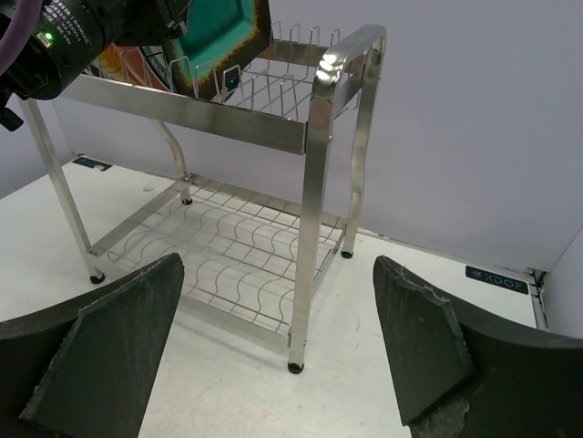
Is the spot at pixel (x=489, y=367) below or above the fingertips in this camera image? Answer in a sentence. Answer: In the camera image, the spot at pixel (x=489, y=367) is below the fingertips.
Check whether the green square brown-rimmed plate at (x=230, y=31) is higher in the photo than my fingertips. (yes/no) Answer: Yes.
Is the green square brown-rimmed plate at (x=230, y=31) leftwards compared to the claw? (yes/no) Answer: Yes.
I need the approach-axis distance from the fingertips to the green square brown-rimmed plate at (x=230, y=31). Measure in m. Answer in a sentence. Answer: The remaining forward travel before the fingers are even with the green square brown-rimmed plate at (x=230, y=31) is 0.376 metres.
